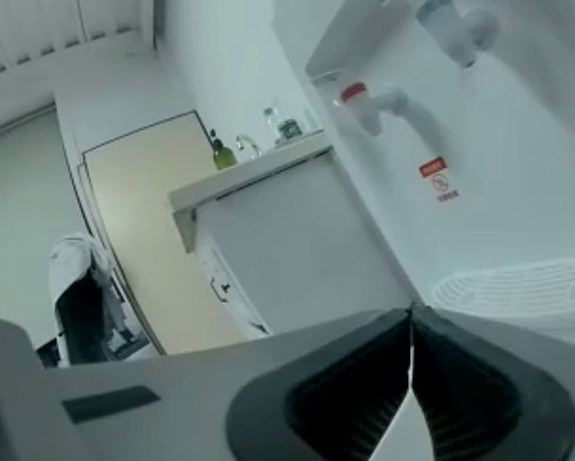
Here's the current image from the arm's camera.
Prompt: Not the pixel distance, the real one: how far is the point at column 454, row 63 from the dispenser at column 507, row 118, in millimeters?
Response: 61

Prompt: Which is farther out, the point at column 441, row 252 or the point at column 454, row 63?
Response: point at column 441, row 252

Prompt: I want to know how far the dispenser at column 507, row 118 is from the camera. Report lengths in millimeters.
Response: 147

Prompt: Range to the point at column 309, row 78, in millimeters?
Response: 291

